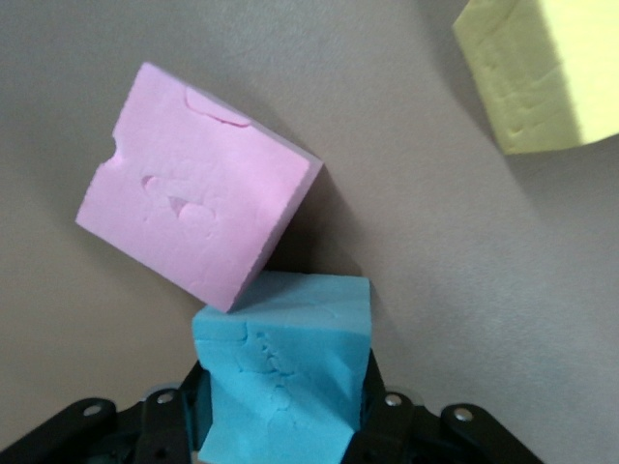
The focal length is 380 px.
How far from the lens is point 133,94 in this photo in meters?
0.119

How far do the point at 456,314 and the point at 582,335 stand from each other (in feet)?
0.194

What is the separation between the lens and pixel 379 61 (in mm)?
163

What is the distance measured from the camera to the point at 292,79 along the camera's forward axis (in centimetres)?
16.9

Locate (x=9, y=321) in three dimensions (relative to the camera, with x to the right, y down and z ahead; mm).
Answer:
(-172, 49, 211)

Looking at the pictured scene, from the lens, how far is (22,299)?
0.681ft

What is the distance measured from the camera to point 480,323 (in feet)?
0.590

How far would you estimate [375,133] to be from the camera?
0.169 metres

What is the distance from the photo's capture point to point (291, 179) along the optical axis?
4.65 inches

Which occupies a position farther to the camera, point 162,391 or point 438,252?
point 438,252

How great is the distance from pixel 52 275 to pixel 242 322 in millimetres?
141

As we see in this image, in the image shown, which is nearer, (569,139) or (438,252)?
(569,139)

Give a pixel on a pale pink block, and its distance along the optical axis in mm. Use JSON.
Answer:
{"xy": [198, 222], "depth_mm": 124}

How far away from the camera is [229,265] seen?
125 mm

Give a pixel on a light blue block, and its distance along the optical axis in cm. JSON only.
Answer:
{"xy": [280, 367], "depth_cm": 12.6}

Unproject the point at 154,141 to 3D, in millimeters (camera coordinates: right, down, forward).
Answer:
(-51, -31, 121)

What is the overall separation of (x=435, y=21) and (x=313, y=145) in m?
0.073

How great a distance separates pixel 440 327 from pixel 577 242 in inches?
2.85

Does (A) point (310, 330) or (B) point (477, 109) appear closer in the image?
(A) point (310, 330)
